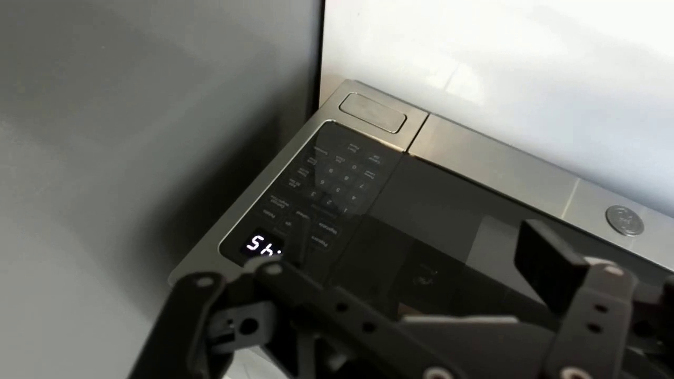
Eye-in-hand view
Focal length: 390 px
| the spot at x=641, y=308 z-depth | 4 inches |
| the spot at x=8, y=21/the spot at x=537, y=292 farther from lens | the spot at x=8, y=21 |
| true distance the spot at x=515, y=290 to the spot at x=633, y=326 | 8 inches |
| the spot at x=29, y=294 depth from viewpoint | 11 inches |
| closer: the spot at x=633, y=326 or the spot at x=515, y=290 | the spot at x=633, y=326 |
| the spot at x=621, y=205 z distance from camera | 14 inches |
| the spot at x=29, y=294 to the spot at x=621, y=205 dist | 19 inches |
| 3D distance between the spot at x=8, y=21 and the spot at x=641, y=308 | 11 inches |
